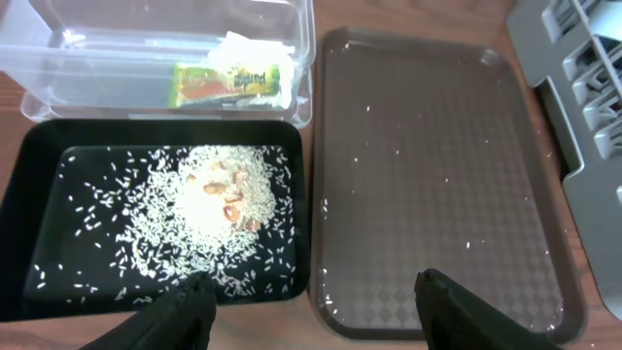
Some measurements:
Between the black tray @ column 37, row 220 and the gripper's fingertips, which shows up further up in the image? the black tray @ column 37, row 220
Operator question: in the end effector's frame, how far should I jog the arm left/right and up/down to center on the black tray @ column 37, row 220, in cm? 26.7 left, then 10.0 down
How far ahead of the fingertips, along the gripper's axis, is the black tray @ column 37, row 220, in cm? 18.1
